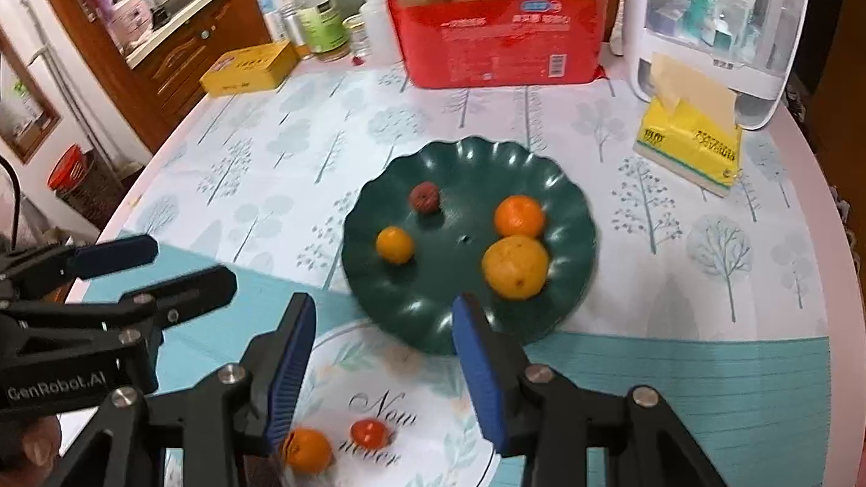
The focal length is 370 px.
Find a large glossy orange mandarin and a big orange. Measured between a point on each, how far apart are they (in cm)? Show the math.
Large glossy orange mandarin: pixel (305, 450), depth ~ 23.5 cm
Big orange: pixel (519, 212), depth ~ 31.5 cm
Offset in the image plane ~ 25.3 cm
Depth offset = 31.5 - 23.5 = 8.0 cm
Total distance = sqrt(offset in the image plane**2 + depth offset**2) = sqrt(25.3**2 + 8.0**2) = 26.5 cm
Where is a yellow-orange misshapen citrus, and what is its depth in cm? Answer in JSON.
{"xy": [516, 262], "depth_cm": 27.6}
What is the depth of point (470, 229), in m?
0.354
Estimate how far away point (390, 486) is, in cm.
23.2
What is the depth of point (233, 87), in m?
0.648
